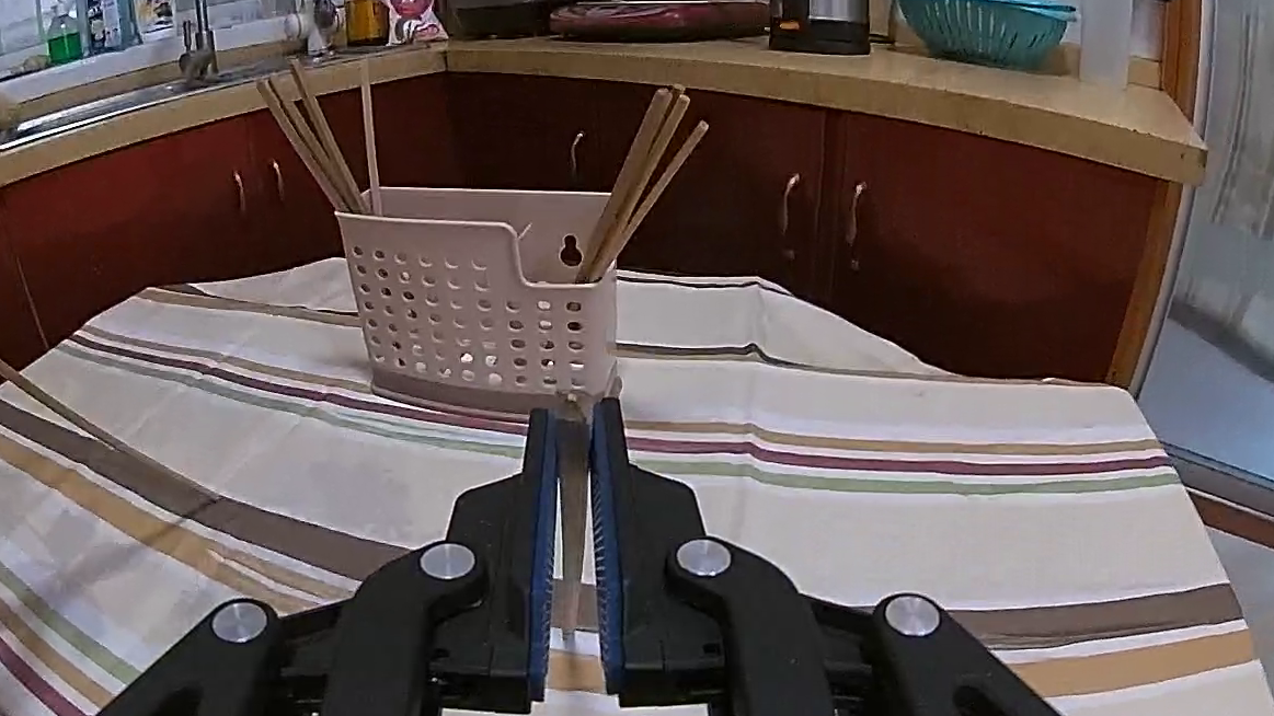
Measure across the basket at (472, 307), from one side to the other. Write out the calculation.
True size ≈ 15.1 cm
Edge pixels: (476, 191), (476, 406)
Apparent size = 406 - 191 = 215 px
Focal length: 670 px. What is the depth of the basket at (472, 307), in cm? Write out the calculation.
Depth = focal length * true size / apparent size = 670 * 15.1 / 215 = 47.1 cm
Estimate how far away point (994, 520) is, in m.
0.319
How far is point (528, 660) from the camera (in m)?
0.064
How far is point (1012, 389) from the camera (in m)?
0.432
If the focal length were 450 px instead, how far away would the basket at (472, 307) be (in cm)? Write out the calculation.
Depth = focal length * true size / apparent size = 450 * 15.1 / 215 = 31.6 cm
